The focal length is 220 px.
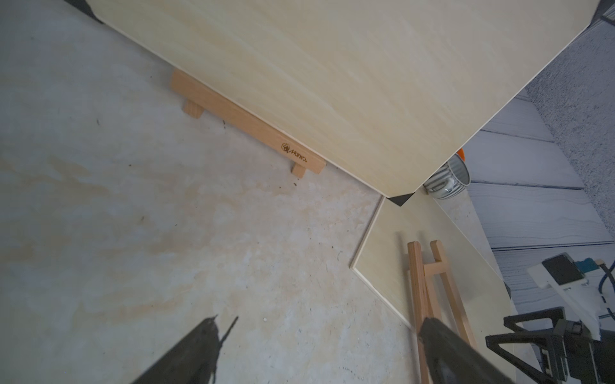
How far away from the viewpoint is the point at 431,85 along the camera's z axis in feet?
0.78

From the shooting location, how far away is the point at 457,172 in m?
0.50

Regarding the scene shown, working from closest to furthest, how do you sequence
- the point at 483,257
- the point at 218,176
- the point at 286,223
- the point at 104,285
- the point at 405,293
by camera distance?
1. the point at 104,285
2. the point at 218,176
3. the point at 286,223
4. the point at 405,293
5. the point at 483,257

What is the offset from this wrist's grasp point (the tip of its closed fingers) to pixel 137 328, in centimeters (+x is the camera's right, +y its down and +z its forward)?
(-15.0, 4.9, 8.6)

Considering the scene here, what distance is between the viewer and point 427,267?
381 mm

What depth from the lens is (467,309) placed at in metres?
0.44

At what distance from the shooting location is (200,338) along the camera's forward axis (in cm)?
7.7

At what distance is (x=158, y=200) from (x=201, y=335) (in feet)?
0.64

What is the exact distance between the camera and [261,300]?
0.24 m

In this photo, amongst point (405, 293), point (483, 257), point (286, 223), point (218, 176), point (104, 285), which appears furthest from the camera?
point (483, 257)

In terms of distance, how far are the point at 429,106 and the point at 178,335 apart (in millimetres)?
344

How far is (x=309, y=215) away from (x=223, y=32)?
218 millimetres

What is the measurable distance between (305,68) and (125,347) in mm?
281

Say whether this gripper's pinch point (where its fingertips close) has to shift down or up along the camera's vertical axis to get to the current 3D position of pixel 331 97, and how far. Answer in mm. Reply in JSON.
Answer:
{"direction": "up", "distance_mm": 160}

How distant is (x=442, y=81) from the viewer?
237mm

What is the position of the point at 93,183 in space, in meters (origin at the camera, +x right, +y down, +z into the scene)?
(-0.207, -0.018, 0.200)

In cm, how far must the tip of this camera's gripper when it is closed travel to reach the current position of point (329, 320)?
20.3

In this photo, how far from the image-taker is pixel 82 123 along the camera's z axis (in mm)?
212

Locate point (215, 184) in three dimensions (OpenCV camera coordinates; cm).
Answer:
(-12.1, -2.1, 26.1)

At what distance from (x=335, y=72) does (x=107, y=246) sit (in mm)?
264

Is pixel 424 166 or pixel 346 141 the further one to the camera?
pixel 424 166

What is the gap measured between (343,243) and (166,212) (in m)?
0.23

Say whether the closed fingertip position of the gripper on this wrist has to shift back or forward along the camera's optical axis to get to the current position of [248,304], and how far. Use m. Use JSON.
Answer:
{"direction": "forward", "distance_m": 0.138}

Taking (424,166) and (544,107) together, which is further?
(544,107)

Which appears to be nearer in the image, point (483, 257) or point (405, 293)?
point (405, 293)

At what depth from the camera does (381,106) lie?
248mm

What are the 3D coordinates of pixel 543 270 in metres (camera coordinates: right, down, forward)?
(0.301, 0.082, 0.282)
